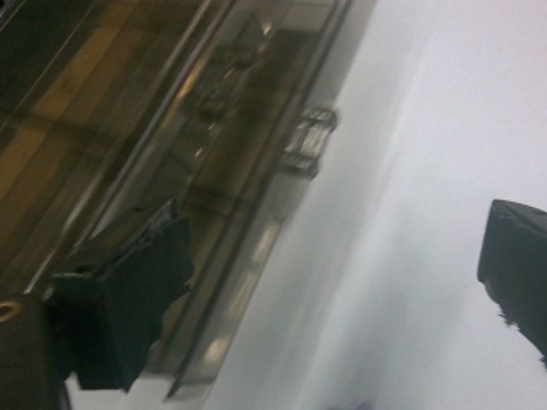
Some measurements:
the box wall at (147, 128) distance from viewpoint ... 13 cm
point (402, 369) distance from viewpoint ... 16 cm
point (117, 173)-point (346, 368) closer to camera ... point (117, 173)
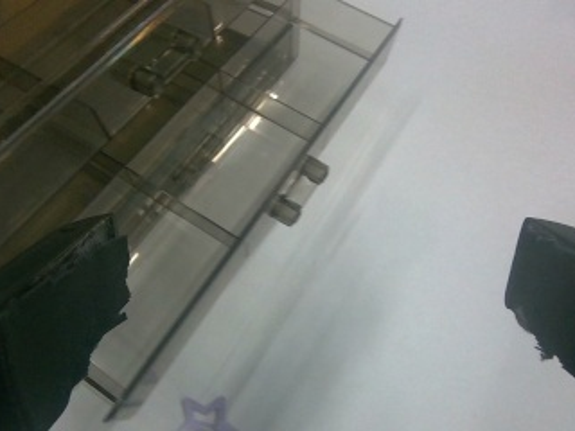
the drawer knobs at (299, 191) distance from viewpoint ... 18 cm
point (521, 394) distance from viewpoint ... 19 cm
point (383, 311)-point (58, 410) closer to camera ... point (58, 410)
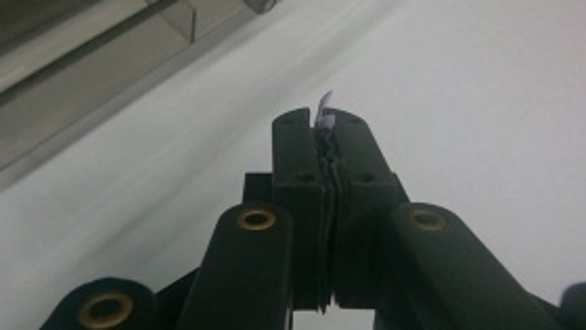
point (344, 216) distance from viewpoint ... 8 cm
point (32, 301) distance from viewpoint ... 14 cm
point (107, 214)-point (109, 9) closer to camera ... point (107, 214)
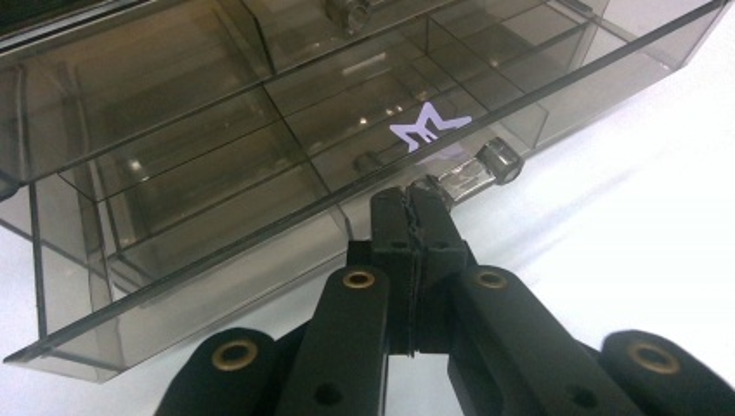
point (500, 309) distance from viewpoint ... 6 cm
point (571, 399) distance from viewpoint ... 5 cm
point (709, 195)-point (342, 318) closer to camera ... point (342, 318)
